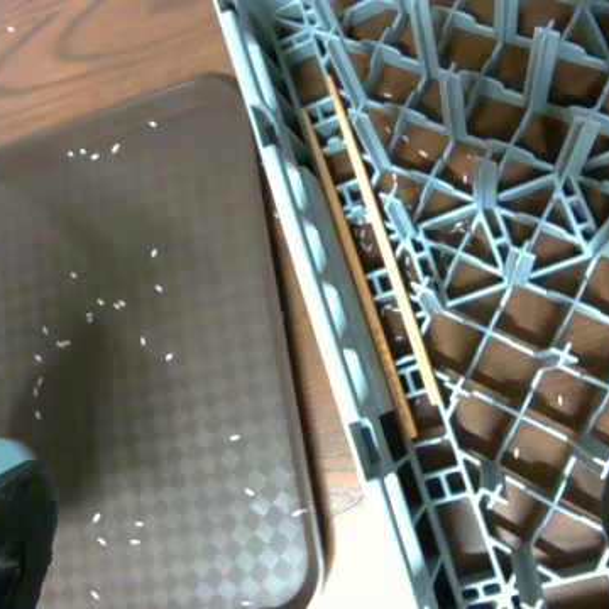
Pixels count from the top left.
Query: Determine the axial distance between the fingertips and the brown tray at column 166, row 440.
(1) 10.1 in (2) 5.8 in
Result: 1
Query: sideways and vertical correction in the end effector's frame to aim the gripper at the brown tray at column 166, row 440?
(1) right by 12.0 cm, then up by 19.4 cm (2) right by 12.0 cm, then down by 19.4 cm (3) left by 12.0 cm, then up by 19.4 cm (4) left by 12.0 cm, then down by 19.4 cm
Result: 4
